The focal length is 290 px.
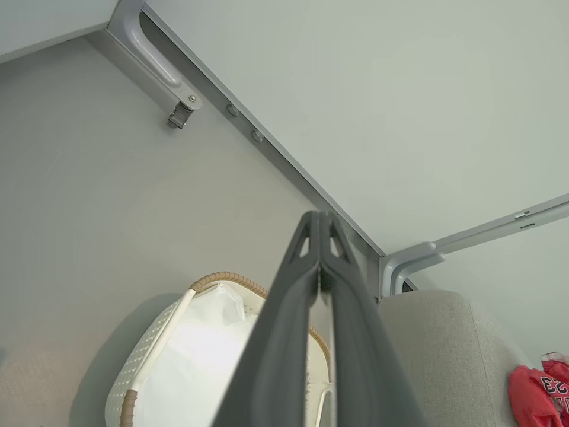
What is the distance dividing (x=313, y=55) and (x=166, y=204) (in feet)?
1.36

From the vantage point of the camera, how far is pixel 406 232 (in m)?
0.84

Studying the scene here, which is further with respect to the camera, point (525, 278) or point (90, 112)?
point (525, 278)

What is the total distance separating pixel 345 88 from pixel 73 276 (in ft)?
1.92

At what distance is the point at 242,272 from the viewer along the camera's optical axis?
617 millimetres

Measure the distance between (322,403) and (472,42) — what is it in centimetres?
67.6

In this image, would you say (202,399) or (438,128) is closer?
(202,399)

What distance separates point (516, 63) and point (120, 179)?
0.75 meters

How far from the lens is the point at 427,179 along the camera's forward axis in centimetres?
70.2

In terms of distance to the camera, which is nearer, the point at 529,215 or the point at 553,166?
the point at 553,166

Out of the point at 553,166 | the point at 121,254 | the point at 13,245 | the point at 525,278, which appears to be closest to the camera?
the point at 13,245

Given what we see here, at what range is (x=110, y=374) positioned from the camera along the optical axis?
40.8cm

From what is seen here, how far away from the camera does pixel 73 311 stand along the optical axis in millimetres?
408

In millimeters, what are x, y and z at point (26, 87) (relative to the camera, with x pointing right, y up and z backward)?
(-407, 199, -465)

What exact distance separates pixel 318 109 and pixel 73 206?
0.50 metres

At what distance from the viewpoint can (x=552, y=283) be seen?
829 mm

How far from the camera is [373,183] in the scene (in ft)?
2.47

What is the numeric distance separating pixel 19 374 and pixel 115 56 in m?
0.57

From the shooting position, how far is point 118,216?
49.2cm

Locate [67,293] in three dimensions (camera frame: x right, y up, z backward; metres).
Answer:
(-0.292, -0.108, -0.410)

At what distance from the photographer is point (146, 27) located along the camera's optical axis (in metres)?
0.65

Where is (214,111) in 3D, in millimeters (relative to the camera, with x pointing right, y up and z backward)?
(-174, 261, -742)

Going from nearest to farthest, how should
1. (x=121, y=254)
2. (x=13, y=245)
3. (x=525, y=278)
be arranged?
(x=13, y=245), (x=121, y=254), (x=525, y=278)
